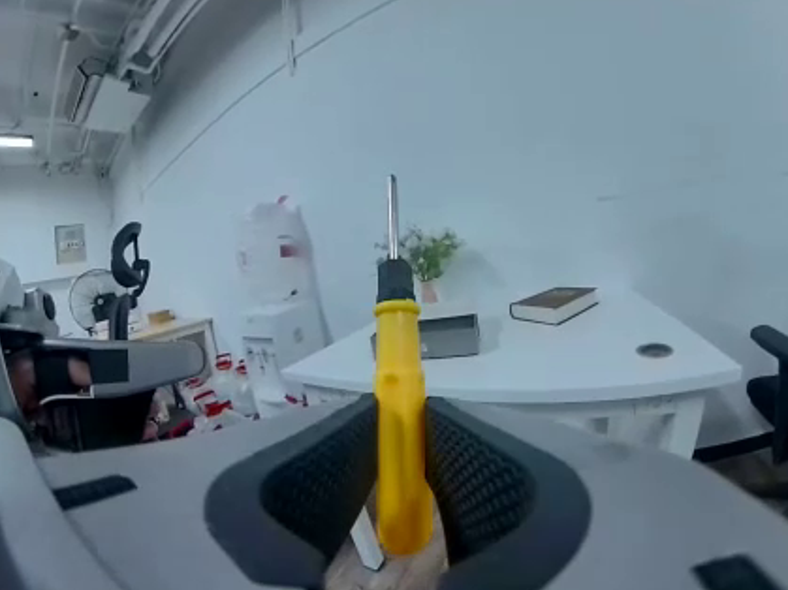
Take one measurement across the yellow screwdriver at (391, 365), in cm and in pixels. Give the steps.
Actual size ≈ 1.9 cm
Edge pixels: (374, 366), (421, 364)
Apparent size = sqrt((421 - 374)^2 + (366 - 364)^2) = 47 px
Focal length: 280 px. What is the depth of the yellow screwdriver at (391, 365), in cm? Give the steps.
Depth = focal length * actual size / apparent size = 280 * 1.9 / 47 = 11.3 cm
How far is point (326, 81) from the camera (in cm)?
127.4
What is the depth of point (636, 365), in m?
0.384
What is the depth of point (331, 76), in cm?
125.6
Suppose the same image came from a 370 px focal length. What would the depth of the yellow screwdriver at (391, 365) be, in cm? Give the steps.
Depth = focal length * actual size / apparent size = 370 * 1.9 / 47 = 15.0 cm
